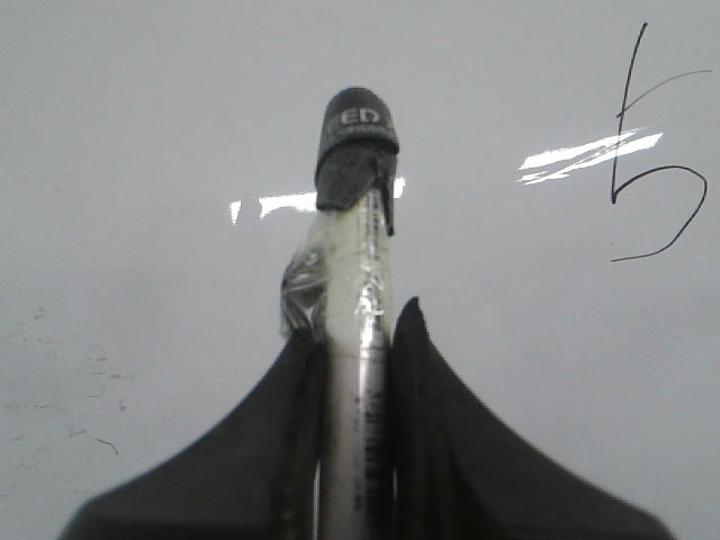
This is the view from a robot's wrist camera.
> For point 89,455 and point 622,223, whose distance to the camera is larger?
point 622,223
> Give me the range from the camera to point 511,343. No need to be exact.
~15 inches
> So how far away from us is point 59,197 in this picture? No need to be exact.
~12 inches
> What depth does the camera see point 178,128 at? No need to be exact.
~12 inches
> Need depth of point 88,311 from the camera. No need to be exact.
~12 inches
